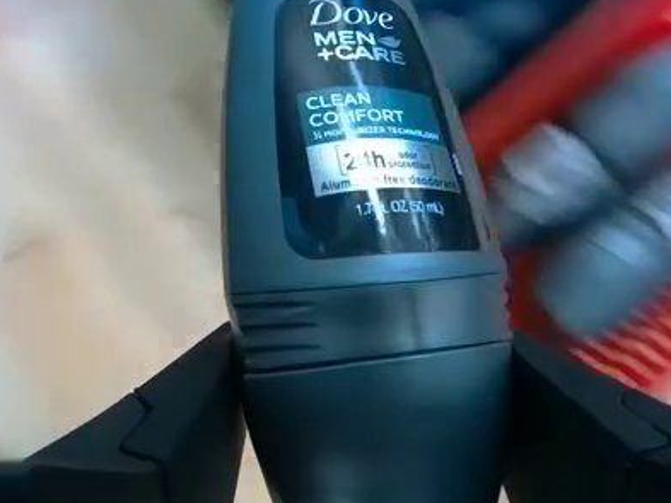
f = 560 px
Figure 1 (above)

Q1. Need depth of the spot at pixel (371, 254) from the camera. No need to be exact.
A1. 0.08 m

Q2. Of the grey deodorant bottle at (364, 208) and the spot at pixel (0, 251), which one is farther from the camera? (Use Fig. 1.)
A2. the spot at pixel (0, 251)

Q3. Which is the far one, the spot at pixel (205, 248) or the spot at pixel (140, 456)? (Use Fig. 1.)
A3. the spot at pixel (205, 248)

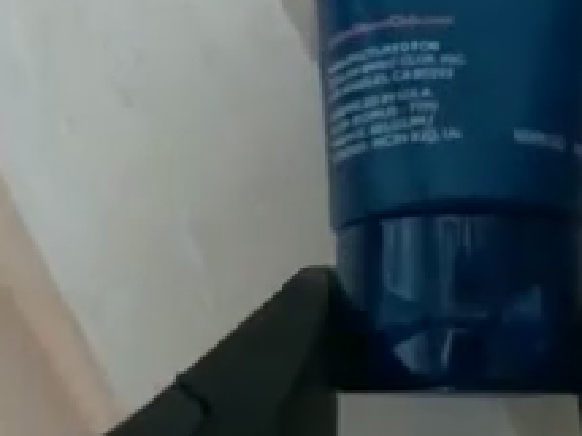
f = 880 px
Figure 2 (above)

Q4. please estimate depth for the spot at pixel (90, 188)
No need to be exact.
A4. 0.12 m

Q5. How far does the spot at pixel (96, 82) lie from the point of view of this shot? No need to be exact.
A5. 0.12 m

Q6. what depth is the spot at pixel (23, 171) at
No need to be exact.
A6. 0.12 m

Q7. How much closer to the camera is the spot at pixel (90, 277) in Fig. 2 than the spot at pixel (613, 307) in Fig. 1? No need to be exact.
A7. 0.09 m

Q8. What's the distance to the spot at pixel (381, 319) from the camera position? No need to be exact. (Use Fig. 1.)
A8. 0.08 m

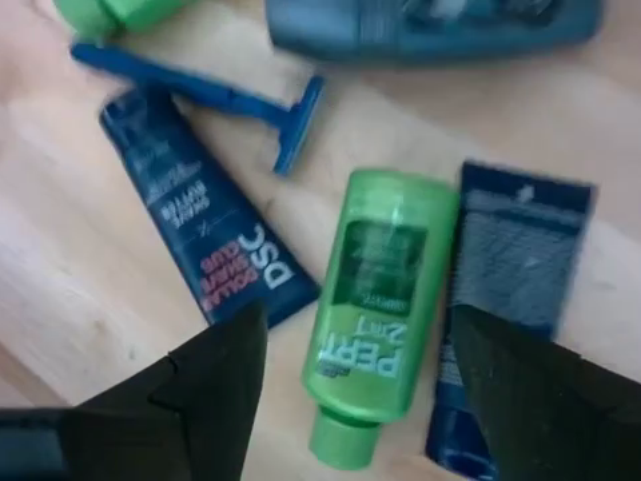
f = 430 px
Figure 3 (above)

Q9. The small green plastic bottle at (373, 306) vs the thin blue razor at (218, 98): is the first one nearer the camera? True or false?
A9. true

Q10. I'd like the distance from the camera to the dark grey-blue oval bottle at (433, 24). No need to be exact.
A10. 0.13 m

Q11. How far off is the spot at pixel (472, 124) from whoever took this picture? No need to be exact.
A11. 0.16 m

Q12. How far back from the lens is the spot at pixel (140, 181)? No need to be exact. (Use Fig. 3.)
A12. 0.16 m

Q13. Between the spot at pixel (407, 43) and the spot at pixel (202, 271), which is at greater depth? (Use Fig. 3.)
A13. the spot at pixel (202, 271)

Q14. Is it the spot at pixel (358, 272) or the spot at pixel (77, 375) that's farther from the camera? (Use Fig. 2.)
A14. the spot at pixel (77, 375)

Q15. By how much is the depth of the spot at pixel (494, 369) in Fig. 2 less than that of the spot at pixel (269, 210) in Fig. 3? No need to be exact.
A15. 0.08 m

